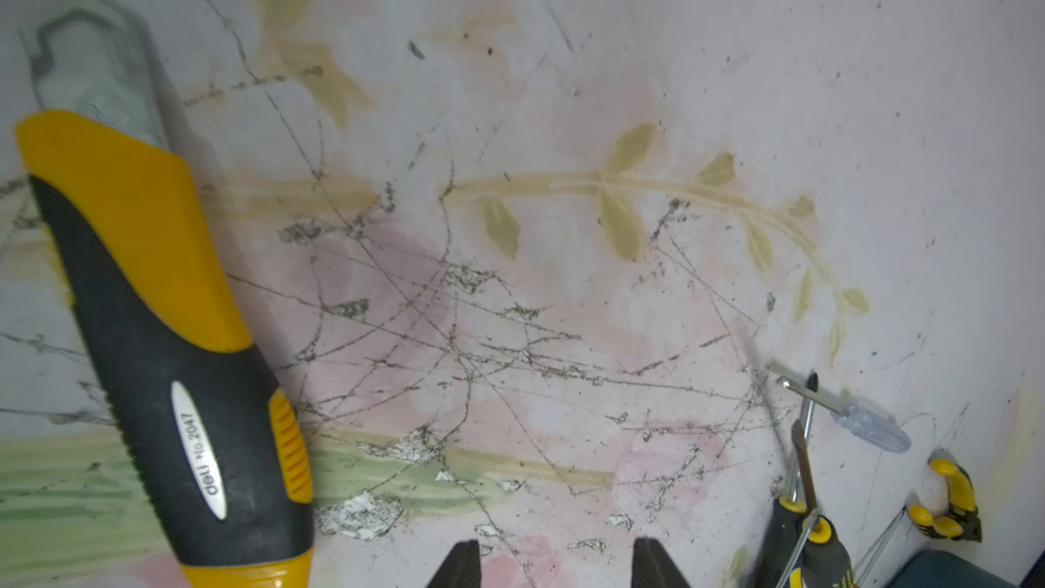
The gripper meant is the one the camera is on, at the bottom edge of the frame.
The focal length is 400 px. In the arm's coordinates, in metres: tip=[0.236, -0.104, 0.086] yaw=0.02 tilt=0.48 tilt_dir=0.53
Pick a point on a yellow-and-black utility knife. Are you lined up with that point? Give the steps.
Yellow-and-black utility knife: at (177, 387)
Going straight down, the gripper lands at: (483, 433)
Error right in the picture ~ -0.083 m
Error up in the picture ~ 0.038 m
Picture right, in the arm's axes = (cos(yaw), sin(yaw)) = (cos(0.02), sin(0.02)) = (1.000, 0.020)
Picture up, in the arm's axes = (-sin(yaw), cos(yaw)) = (-0.020, 1.000)
Move = error right * picture right + error up * picture up = -0.083 * (1.000, 0.020) + 0.038 * (-0.020, 1.000) = (-0.084, 0.036) m
Goal = tip + move = (0.236, -0.104) + (-0.084, 0.036) = (0.152, -0.068) m
Length of the move = sqrt((-0.084)**2 + 0.036**2) = 0.091 m
Lined up (within 0.02 m)? 0.091 >= 0.02, so no
